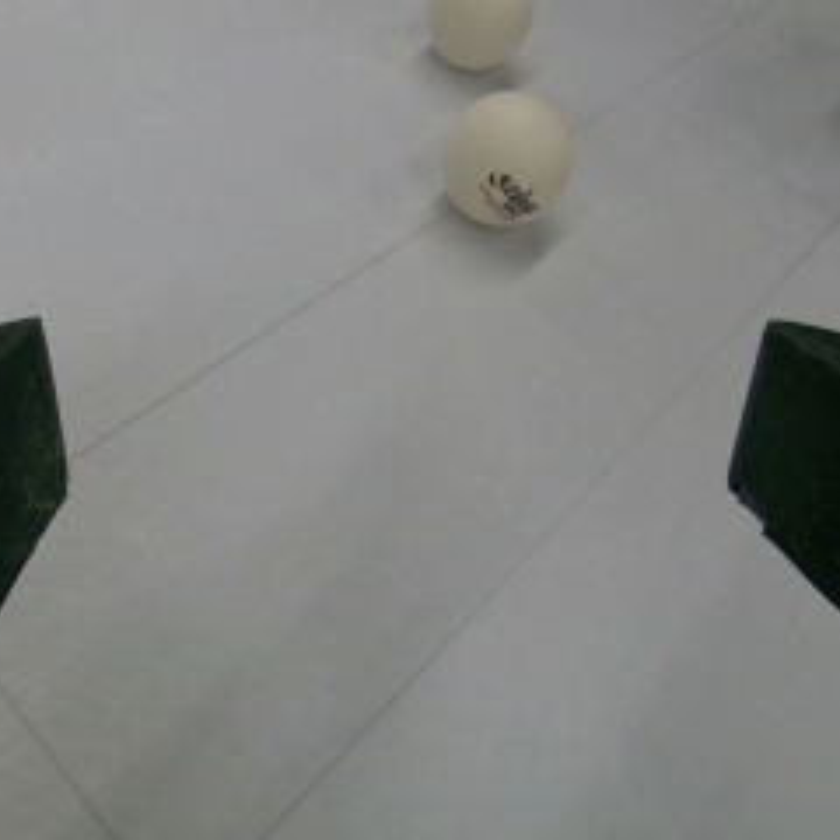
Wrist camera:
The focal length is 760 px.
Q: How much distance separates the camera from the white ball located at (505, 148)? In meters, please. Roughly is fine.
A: 0.22 meters.
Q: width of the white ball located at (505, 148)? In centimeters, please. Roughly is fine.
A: 4 centimeters.
